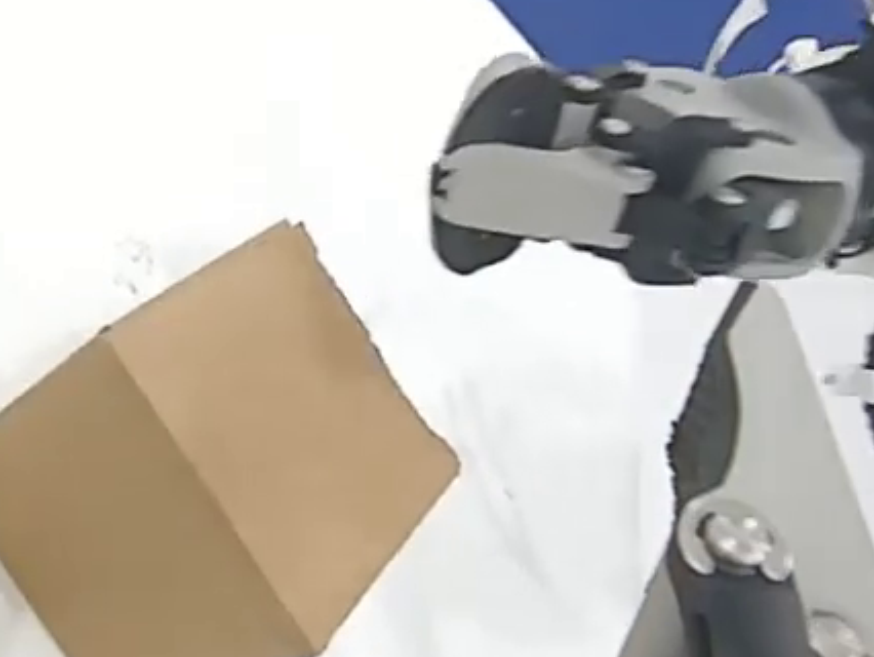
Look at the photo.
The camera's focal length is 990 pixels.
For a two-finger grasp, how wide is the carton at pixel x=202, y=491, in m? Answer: About 0.107 m
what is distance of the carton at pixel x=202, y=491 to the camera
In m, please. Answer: About 0.205 m
